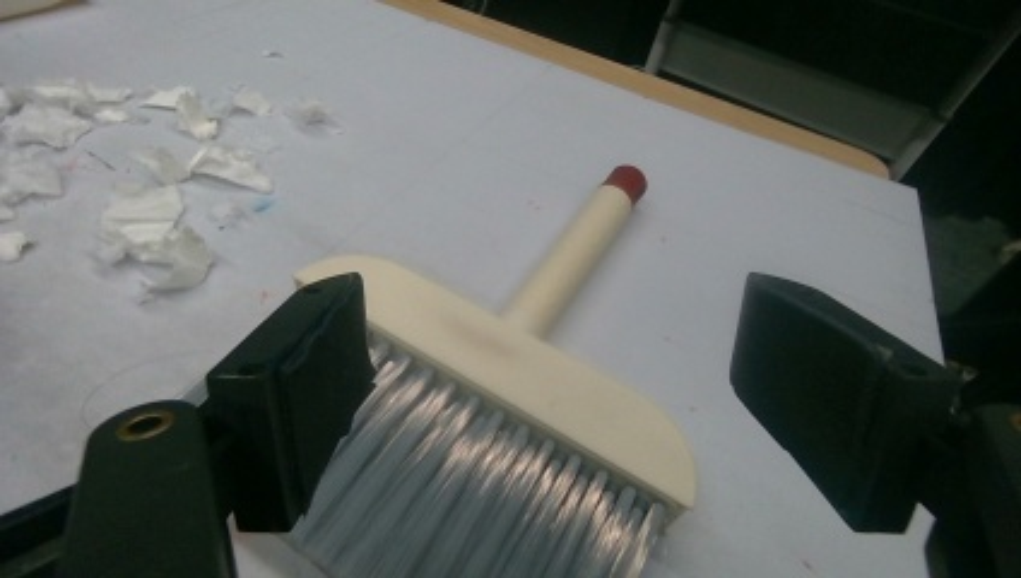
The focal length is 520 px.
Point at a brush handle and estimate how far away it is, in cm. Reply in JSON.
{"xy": [538, 307], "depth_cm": 23.1}
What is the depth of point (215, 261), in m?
0.224
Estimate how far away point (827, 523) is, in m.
0.186
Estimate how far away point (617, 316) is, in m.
0.239
